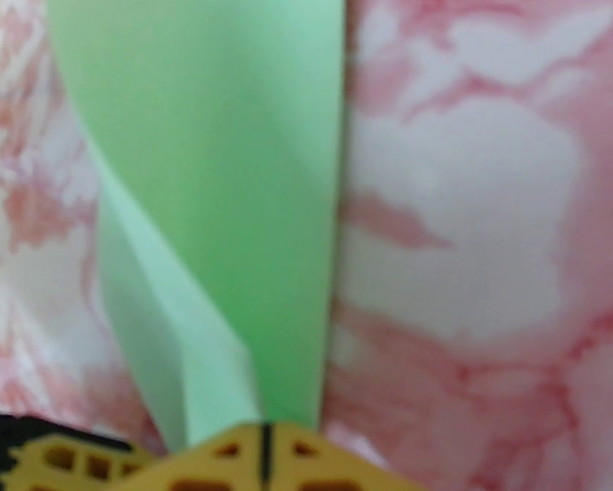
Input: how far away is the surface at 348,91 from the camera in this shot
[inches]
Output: Looks like 3.7 in.
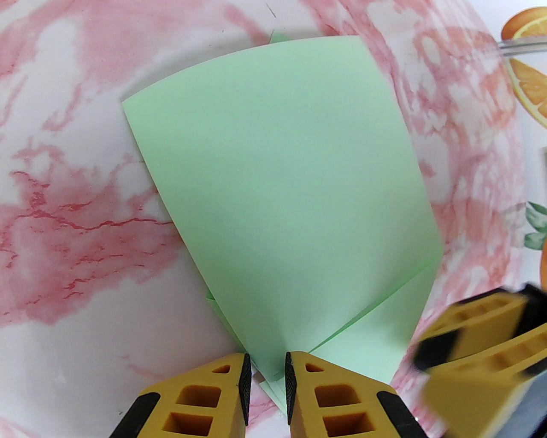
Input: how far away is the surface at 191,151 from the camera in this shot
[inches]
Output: Looks like 3.2 in.
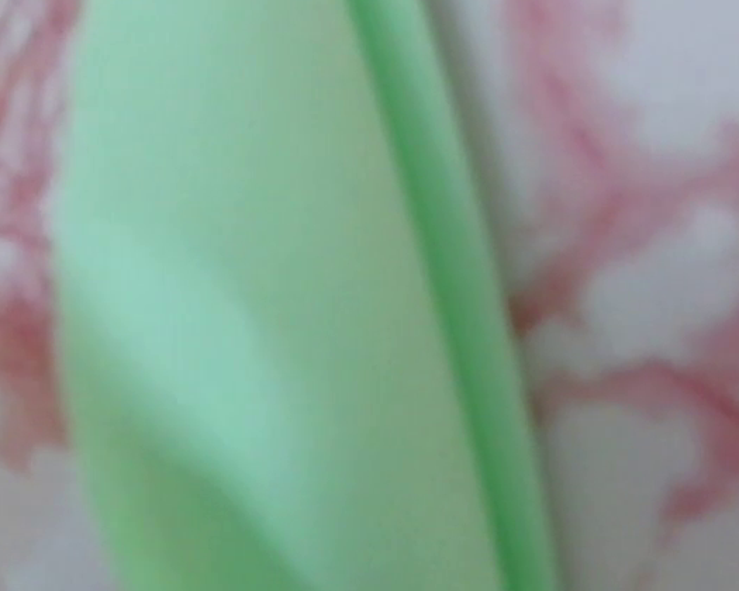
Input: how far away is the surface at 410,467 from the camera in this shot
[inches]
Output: Looks like 3.6 in.
